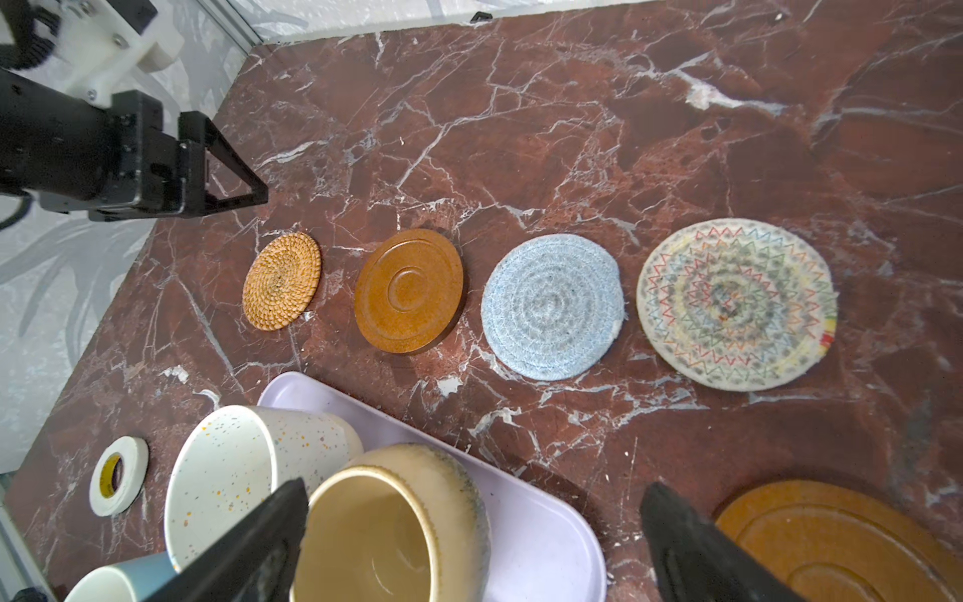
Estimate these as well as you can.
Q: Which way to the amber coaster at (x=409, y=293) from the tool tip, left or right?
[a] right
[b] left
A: [b]
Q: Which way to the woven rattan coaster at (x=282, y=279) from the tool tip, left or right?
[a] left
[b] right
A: [a]
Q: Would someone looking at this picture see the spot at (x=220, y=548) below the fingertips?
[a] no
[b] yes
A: [b]
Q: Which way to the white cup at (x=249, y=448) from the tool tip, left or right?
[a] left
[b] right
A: [a]
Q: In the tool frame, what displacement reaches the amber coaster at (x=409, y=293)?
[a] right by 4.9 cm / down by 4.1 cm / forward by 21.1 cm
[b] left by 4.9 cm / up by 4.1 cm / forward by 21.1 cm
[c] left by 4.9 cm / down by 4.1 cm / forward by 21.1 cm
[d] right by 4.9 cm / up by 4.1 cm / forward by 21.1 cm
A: [c]
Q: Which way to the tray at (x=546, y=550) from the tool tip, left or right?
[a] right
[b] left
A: [a]
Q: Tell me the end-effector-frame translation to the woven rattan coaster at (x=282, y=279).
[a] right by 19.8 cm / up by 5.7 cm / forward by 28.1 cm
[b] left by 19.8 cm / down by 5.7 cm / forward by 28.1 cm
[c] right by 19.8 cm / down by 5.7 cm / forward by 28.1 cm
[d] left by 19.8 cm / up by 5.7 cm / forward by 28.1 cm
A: [b]
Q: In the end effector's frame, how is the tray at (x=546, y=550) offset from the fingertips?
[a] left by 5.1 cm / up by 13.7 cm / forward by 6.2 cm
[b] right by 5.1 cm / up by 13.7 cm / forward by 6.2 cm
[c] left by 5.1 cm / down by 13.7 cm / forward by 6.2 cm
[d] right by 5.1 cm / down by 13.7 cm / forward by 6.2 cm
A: [d]
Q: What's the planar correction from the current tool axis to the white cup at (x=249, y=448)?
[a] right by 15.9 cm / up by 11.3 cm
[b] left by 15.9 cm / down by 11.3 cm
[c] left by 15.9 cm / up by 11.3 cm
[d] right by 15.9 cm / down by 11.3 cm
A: [b]
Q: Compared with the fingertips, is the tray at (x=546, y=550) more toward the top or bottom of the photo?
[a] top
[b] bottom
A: [b]
